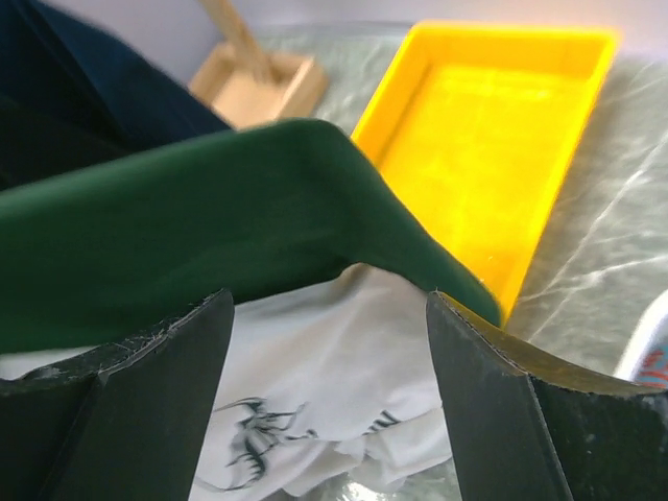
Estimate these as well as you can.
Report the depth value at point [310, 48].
71.5 cm

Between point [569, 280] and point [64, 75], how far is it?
48.8 cm

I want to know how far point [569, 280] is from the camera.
40.9 cm

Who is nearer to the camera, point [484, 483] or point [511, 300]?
point [484, 483]

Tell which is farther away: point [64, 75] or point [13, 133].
point [64, 75]

